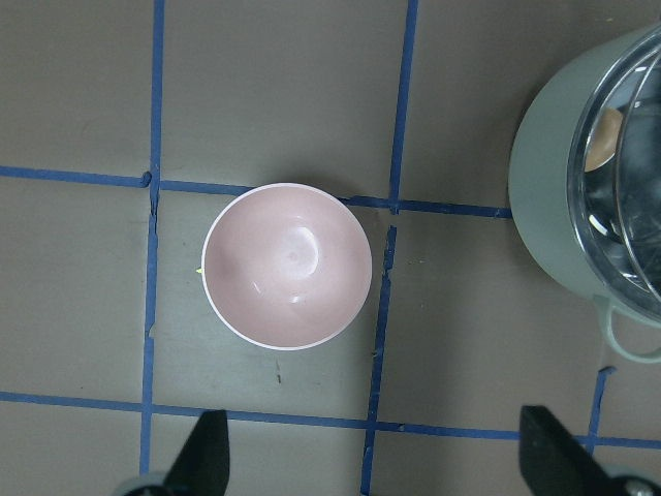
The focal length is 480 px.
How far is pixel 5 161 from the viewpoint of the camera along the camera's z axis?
47.2cm

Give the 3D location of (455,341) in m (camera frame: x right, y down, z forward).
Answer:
(0.128, 0.096, 0.501)

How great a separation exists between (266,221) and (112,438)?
29.2 centimetres

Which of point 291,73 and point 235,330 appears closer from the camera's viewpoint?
point 235,330

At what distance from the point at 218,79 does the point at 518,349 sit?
41.0 cm

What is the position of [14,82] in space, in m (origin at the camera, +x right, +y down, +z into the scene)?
(-0.309, -0.163, 0.462)

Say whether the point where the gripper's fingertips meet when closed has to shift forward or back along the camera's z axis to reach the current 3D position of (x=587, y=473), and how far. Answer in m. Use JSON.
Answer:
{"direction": "back", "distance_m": 0.050}

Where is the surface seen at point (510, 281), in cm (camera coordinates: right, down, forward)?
(18.2, 3.3, 49.3)

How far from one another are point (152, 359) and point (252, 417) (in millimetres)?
122

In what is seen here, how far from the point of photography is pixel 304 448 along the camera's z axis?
1.695 feet

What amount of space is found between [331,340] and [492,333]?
0.17 meters

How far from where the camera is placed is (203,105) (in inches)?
18.37

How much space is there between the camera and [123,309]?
1.621 feet

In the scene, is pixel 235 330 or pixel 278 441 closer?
pixel 235 330

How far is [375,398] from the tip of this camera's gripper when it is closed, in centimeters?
36.5

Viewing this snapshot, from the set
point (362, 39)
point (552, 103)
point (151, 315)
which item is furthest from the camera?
point (151, 315)

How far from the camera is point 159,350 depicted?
0.50 meters

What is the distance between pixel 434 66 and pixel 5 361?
1.744 ft

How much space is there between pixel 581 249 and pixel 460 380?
212mm

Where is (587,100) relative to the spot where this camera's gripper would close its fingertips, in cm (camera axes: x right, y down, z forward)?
(17.0, -16.5, 18.4)

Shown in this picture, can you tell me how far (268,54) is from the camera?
460 mm

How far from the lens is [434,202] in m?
0.48

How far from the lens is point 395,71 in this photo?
46.3 cm

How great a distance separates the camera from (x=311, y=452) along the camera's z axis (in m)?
0.52

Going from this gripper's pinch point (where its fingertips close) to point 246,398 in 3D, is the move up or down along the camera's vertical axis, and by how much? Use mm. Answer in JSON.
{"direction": "down", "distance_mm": 100}

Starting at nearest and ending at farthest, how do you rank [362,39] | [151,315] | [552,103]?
[552,103] → [362,39] → [151,315]

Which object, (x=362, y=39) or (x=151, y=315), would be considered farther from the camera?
(x=151, y=315)
